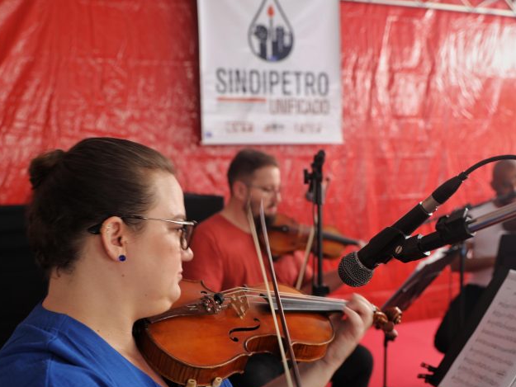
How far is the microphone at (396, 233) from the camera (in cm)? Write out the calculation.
Opposite edges: (337, 271), (467, 175)
Actual size across the view ≈ 30.0 cm
Size in the image = √((467 − 337)² + (271 − 175)²) = 162 px
Focal length ≈ 540 px
Depth = focal length × actual size / size in the image = 540 × 30.0 / 162 = 100.0 cm
